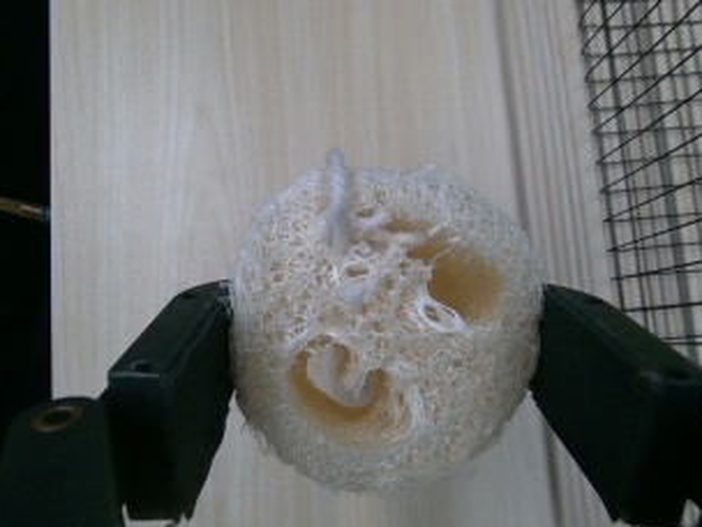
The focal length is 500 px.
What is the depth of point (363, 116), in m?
0.228
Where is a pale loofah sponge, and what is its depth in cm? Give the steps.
Pixel: (386, 292)
Opposite edges: (355, 489), (409, 172)
Span in the image = sqrt((409 - 355)^2 + (489 - 172)^2) = 322 px
Actual span: about 5.7 cm
Depth = focal length * actual span / span in the image = 500 * 5.7 / 322 = 8.9 cm
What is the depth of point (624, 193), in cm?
22.2
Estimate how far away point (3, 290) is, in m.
0.312
